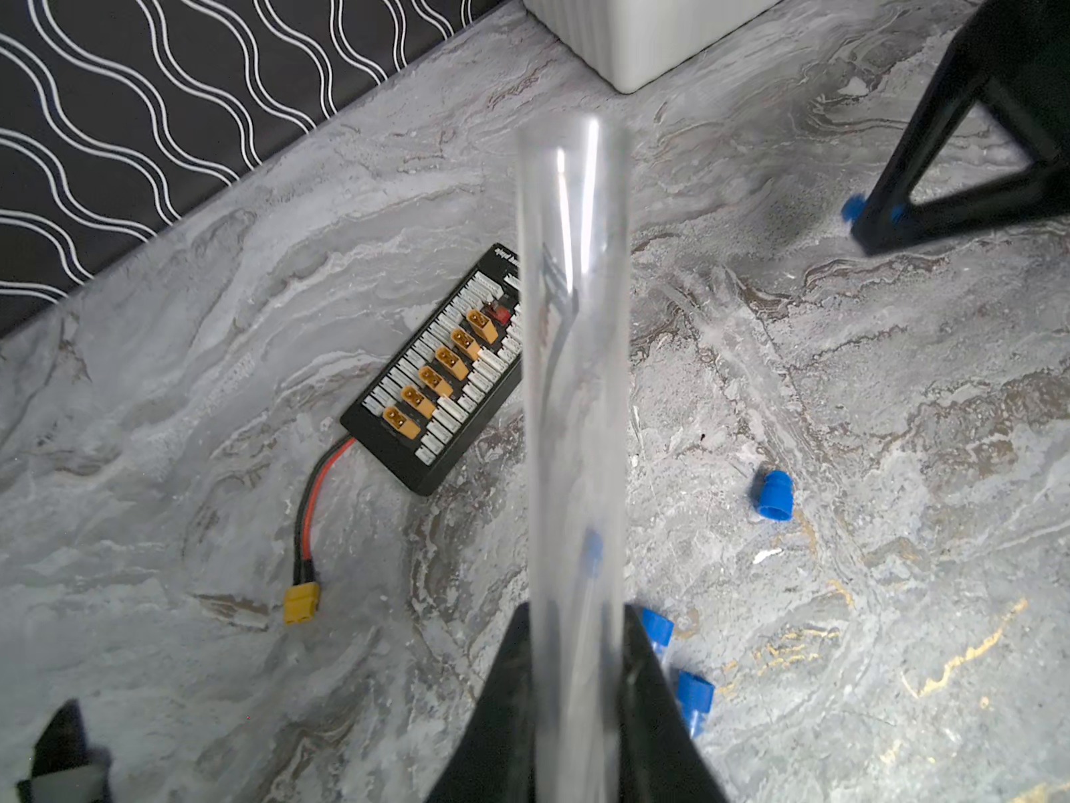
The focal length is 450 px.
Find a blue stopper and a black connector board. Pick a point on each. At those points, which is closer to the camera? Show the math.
Blue stopper: pixel (777, 492), depth ≈ 22.6 cm
Black connector board: pixel (420, 413), depth ≈ 25.6 cm
Depths: 22.6 < 25.6
Answer: blue stopper
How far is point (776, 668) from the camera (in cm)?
20.7
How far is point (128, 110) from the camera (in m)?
0.341
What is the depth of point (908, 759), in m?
0.190
